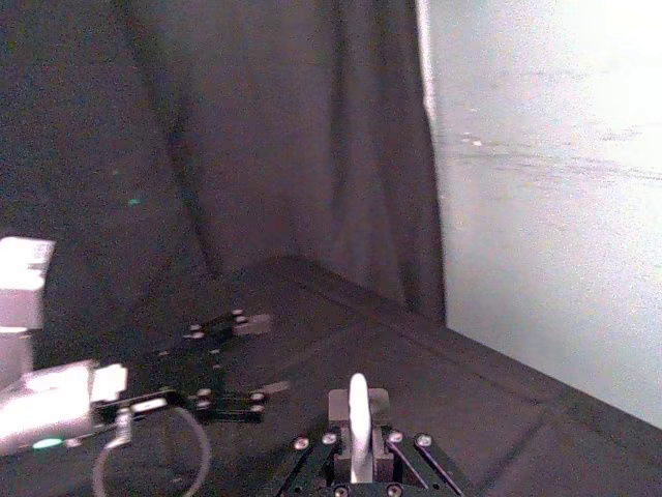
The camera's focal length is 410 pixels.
* **the point at (63, 418) depth:** 30.3 centimetres
* **camera-to-point at (29, 303) distance:** 23.2 centimetres
* **distance from camera to the point at (123, 66):** 63.2 centimetres
* **the point at (63, 263) observed depth:** 67.6 centimetres
* **the point at (434, 235) depth value:** 86.8 centimetres
* **the point at (178, 57) depth (from camera):** 66.8 centimetres
* **measured depth of the point at (191, 148):** 72.5 centimetres
